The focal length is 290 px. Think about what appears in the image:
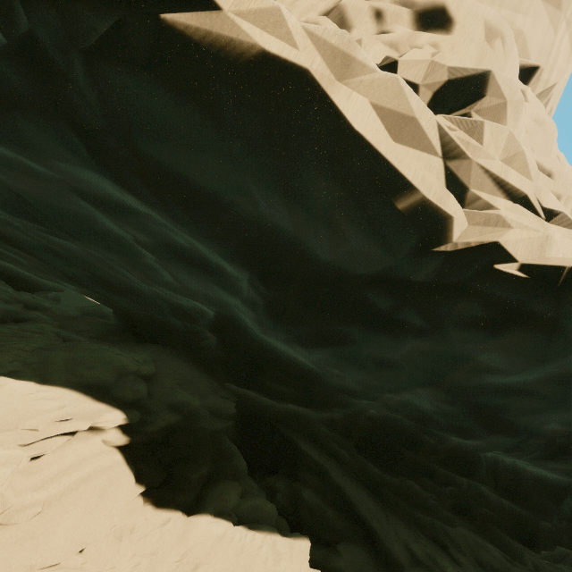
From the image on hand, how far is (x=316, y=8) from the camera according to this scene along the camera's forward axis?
631 centimetres

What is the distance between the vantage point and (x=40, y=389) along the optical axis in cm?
529

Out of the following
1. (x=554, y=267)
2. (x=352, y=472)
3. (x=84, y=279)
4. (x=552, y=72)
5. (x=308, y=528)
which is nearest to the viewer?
(x=554, y=267)

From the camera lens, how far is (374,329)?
5.46 metres

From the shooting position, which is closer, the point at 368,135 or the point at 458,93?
the point at 368,135

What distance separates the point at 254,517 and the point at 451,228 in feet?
24.4

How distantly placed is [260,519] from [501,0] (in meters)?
24.0

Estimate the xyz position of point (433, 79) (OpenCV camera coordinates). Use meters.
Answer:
(2.57, -3.60, 4.98)

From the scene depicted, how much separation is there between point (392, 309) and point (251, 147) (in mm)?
3576

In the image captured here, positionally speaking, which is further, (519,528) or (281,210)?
(519,528)

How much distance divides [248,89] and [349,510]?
13.2m

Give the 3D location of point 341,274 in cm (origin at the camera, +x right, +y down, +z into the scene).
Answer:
(107, -21, 545)

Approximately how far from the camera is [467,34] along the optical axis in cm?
637

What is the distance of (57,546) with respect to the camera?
4059mm

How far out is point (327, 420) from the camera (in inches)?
457

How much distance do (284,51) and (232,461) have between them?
9.16m

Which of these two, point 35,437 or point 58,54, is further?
point 35,437

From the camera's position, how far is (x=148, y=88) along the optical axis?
10.2 feet

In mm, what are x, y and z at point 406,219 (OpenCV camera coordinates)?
(1742, -965, 4145)

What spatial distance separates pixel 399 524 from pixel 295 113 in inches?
573

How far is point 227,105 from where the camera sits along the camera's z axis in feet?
10.6

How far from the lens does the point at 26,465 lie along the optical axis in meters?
4.52

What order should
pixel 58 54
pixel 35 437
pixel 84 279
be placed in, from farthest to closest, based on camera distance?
pixel 84 279 → pixel 35 437 → pixel 58 54
